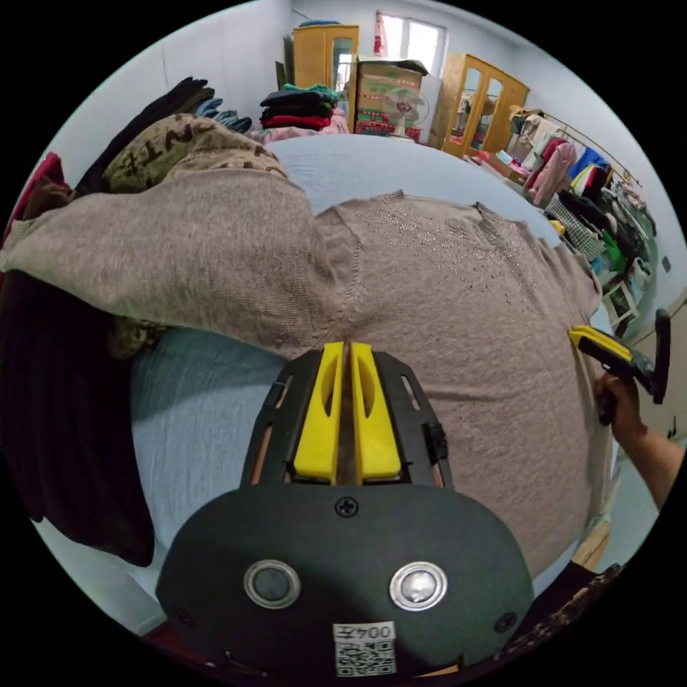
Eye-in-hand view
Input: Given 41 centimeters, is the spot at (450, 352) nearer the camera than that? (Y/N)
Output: Y.
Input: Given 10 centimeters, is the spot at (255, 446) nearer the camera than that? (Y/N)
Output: Y.
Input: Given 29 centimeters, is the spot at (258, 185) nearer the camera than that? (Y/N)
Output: Y.
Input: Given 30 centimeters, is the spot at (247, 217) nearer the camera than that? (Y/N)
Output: Y.
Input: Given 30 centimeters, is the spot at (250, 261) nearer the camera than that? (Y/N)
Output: Y.
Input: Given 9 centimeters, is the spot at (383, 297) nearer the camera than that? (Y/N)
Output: N.
